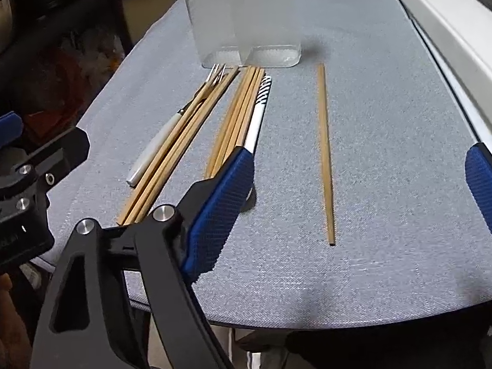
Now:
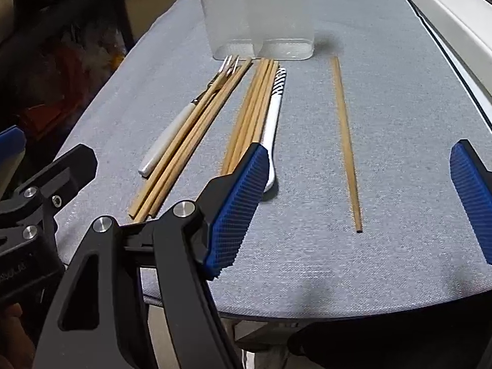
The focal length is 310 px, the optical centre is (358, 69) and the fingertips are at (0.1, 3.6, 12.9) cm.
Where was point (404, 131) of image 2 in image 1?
[385, 141]
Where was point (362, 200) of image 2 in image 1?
[337, 213]
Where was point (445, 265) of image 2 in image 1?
[417, 281]
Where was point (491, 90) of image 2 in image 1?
[477, 97]
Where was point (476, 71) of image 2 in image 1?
[463, 77]
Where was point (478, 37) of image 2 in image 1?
[465, 42]
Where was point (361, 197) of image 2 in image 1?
[336, 210]
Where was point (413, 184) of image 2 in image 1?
[390, 197]
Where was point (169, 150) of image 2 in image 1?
[156, 159]
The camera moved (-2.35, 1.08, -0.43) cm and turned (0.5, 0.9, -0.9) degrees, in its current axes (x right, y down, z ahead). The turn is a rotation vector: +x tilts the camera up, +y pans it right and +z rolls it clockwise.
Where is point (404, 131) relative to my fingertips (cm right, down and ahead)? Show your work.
In image 1: (385, 141)
Lens distortion: small
Corrected for the turn = (385, 141) rotated by (-0.5, -0.9, 0.9) degrees = (379, 144)
Parallax in x = 379 − 404 = -25 px
Pixels from centre = 379 − 358 = 21 px
Depth = (focal length × move right − pixels from centre × move ahead) ÷ parallax = (310 × (-2.35) − 21 × (-0.43)) ÷ (-25) = (-728.5 − (-9.03)) ÷ (-25) = -719.47 ÷ (-25) = 28.8 cm
Right of the camera = (x − centre x) × depth ÷ focal length = (404 − 358) × 28.8 ÷ 310 = 4.3 cm
Down from the camera = (y − centre y) × depth ÷ focal length = (131 − 69) × 28.8 ÷ 310 = 5.8 cm
Offset = (right, down, depth) − fingertips = (4.3, 5.8, 28.8) − (0.1, 3.6, 12.9) = (4.2, 2.2, 15.9) cm
Would closing now pinch that exact spot? no
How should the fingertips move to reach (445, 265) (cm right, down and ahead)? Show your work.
In image 1: (417, 281)
Lens distortion: too large to triangulate
Estimated depth ≈ 16.5 cm
Right of the camera ≈ 5.7 cm
Down from the camera ≈ 12.7 cm
Offset = (right, down, depth) − fingertips = (5.7, 12.7, 16.5) − (0.1, 3.6, 12.9) = (5.6, 9.1, 3.6) cm
Would closing now pinch that exact spot? no
